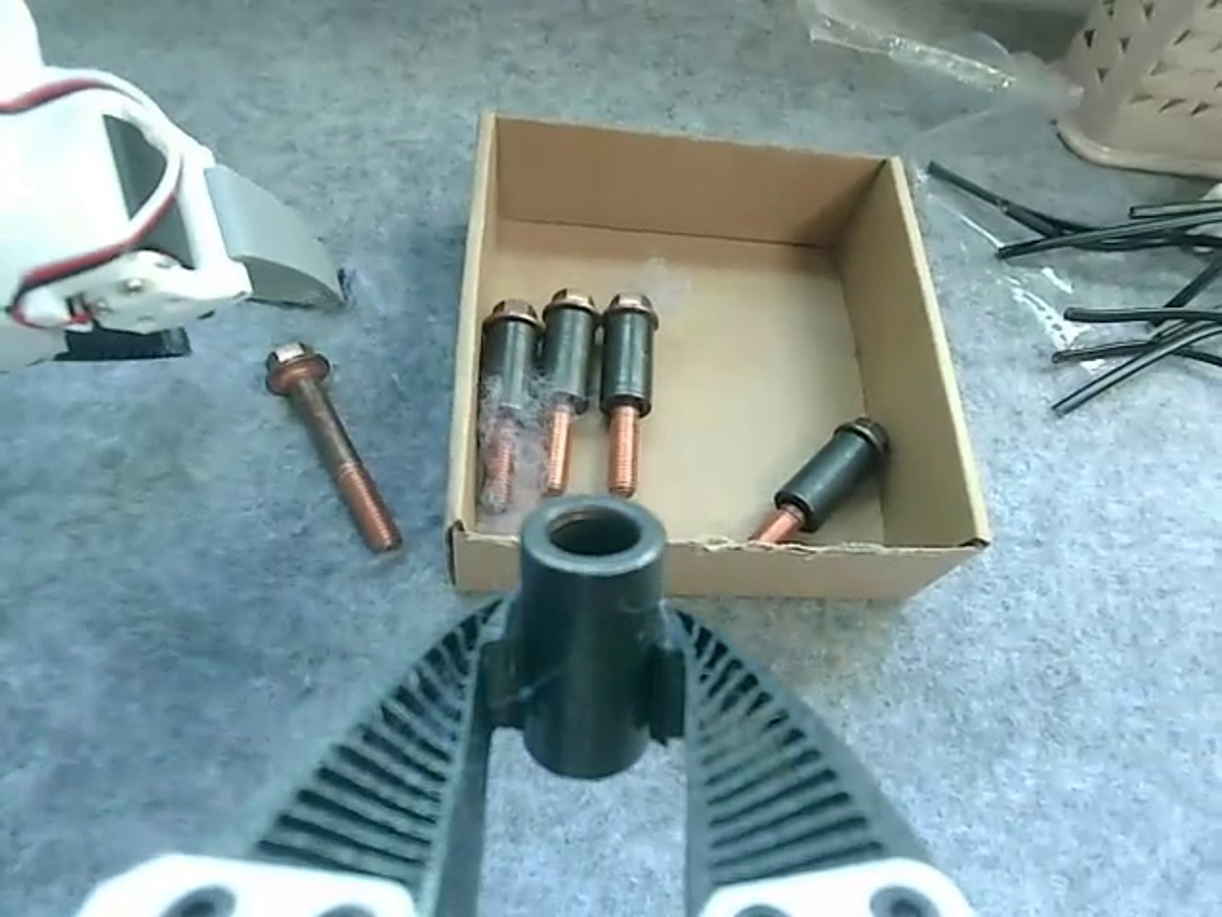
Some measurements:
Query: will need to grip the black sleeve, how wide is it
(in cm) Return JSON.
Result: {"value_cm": 2.3}
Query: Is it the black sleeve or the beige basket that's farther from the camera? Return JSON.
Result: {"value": "beige basket"}
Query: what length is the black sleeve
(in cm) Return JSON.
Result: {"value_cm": 3.9}
